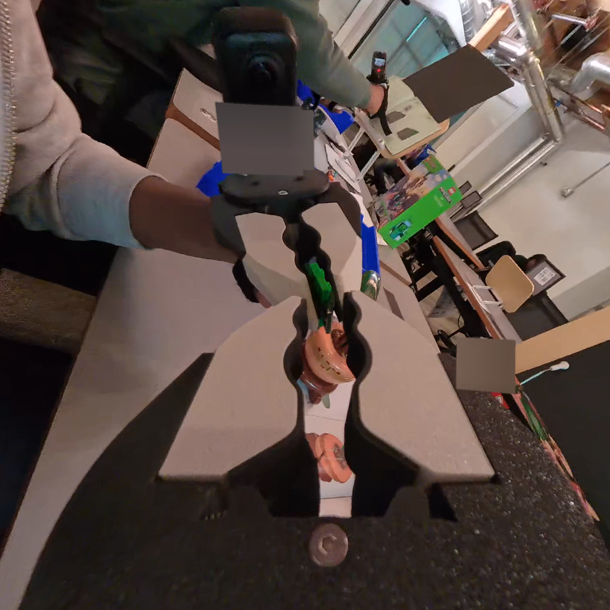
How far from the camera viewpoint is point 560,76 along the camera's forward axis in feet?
13.427

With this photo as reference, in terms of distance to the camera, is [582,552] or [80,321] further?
[80,321]

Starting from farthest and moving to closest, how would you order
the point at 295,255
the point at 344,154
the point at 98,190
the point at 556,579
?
the point at 344,154 > the point at 98,190 > the point at 295,255 > the point at 556,579

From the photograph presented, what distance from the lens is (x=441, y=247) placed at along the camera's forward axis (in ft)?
7.422

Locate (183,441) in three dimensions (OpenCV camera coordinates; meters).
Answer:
(-0.025, 0.030, 0.069)

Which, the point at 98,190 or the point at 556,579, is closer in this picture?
the point at 556,579

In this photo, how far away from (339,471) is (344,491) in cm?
2.3

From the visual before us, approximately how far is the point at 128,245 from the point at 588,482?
57.2 cm

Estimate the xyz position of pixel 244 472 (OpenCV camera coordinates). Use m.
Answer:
(-0.012, 0.034, 0.063)

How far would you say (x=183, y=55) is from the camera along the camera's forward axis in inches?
28.82

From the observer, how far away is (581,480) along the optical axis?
344 millimetres

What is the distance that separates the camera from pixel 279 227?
0.630ft

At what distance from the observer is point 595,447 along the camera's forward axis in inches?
13.80

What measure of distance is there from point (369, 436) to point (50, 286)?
17.39 inches

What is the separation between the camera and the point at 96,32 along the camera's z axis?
734 mm

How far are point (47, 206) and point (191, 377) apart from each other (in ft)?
1.061

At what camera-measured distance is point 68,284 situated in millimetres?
372

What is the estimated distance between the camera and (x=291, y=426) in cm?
7.1

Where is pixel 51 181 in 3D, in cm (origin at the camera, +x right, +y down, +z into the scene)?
(-21.8, -10.6, 30.7)

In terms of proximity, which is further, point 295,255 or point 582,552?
point 295,255

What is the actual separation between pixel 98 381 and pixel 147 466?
234 millimetres

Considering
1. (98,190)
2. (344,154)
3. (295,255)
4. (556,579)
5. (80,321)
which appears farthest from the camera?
(344,154)

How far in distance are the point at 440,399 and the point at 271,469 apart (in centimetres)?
4.3
